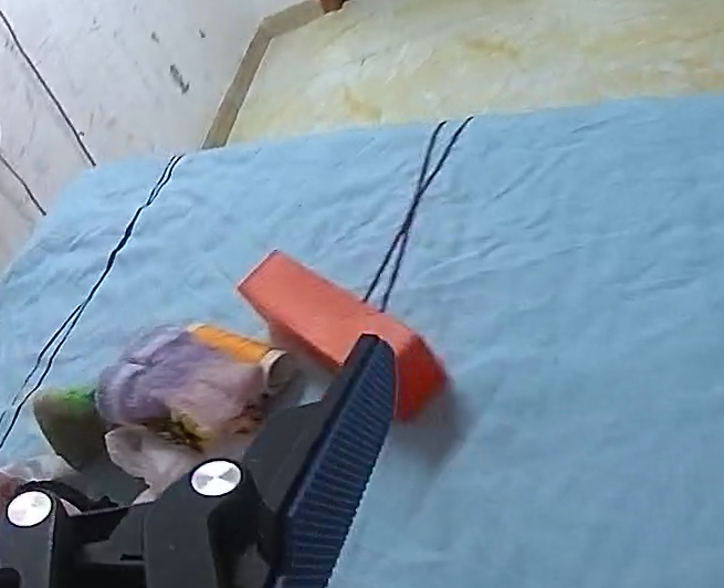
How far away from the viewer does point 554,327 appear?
22.0cm

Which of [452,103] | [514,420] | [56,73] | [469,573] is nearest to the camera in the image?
[469,573]

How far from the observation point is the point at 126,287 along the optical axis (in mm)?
364

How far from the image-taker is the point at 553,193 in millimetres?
260

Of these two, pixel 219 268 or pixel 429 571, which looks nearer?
pixel 429 571

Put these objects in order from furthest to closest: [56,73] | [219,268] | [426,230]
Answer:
[56,73] > [219,268] > [426,230]

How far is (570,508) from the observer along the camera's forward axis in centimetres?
17.8

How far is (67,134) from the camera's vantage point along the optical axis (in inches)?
59.99

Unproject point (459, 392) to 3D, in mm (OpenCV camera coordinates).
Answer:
(31, 33, 222)

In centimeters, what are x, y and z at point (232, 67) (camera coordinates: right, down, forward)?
(-51.6, -80.7, 242.5)

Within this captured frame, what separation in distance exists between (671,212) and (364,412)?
165 mm

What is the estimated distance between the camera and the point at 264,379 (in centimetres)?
24.3

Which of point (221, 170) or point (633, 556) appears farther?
point (221, 170)

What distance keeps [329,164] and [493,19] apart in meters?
1.897

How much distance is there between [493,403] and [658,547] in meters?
0.072

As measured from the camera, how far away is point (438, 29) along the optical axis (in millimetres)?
2123

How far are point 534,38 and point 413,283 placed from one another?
5.871 feet

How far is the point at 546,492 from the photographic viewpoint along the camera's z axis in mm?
184

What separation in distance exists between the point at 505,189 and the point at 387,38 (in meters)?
2.147

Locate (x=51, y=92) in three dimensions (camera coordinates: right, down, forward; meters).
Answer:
(-0.787, -0.433, 1.488)

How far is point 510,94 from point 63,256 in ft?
4.846

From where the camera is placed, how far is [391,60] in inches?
83.05

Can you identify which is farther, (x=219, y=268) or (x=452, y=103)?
(x=452, y=103)
